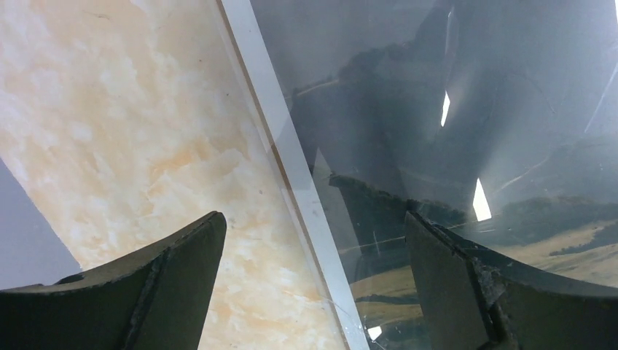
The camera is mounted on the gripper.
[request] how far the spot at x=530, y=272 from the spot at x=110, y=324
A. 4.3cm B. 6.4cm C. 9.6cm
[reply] C
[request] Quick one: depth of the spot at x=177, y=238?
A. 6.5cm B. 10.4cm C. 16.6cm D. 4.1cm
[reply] B
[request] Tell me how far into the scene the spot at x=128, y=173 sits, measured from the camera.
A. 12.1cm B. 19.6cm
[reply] B
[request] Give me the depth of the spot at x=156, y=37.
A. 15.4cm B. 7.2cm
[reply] A
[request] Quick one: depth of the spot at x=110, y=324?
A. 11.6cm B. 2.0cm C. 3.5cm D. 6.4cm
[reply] D
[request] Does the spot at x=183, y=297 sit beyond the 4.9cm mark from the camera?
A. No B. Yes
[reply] B
